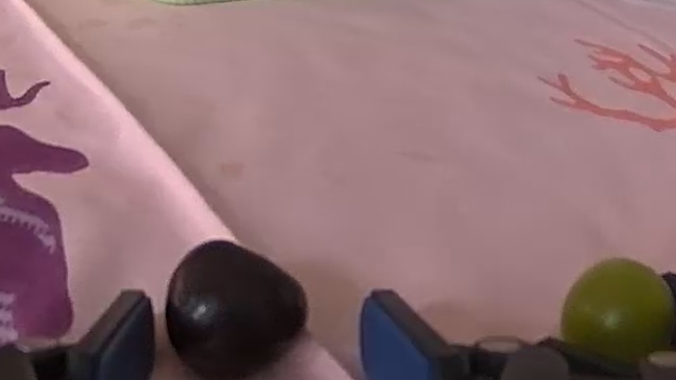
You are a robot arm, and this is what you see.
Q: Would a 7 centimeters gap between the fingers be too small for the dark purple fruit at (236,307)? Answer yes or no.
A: no
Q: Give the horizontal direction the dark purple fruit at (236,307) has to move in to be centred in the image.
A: right
